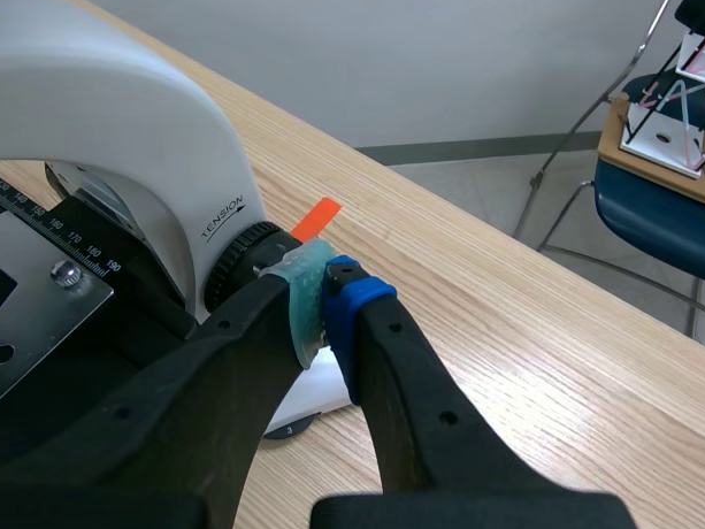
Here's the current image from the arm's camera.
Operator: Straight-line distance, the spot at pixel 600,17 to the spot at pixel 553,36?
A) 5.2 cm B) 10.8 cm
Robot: B
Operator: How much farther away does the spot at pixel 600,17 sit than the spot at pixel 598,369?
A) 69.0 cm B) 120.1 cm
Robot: A
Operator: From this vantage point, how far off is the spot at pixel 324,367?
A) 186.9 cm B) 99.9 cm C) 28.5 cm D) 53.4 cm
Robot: C
